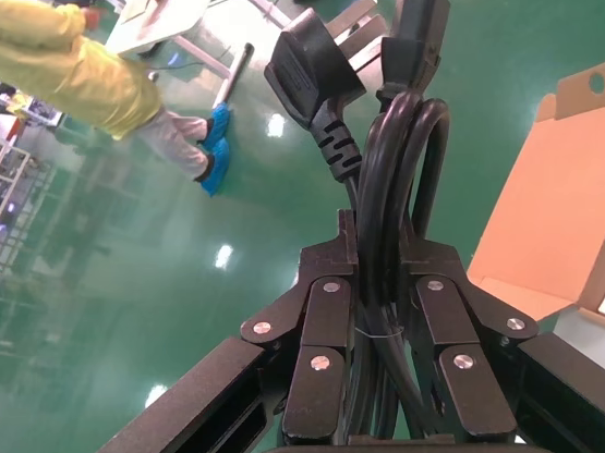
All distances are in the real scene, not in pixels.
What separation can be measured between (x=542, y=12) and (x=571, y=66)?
261mm

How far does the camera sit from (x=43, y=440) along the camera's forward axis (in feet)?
8.75

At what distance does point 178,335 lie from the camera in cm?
221.3

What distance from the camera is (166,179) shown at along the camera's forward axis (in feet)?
9.27

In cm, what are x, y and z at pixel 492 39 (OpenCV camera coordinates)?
(65.8, -64.9, 158.2)

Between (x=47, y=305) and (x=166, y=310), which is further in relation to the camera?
(x=47, y=305)

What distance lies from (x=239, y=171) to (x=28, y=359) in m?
1.97

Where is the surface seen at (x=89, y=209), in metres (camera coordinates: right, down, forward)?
(-1.441, -0.116, 3.363)

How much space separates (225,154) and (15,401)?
6.765 ft

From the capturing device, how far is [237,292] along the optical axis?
205.3cm

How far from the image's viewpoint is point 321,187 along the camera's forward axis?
1.94 metres

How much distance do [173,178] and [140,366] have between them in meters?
1.04

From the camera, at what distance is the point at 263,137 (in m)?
2.32

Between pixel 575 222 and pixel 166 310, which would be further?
pixel 166 310

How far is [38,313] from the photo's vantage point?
3.31m

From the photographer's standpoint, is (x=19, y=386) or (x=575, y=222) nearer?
(x=575, y=222)

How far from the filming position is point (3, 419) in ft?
10.01

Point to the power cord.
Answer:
(391, 151)
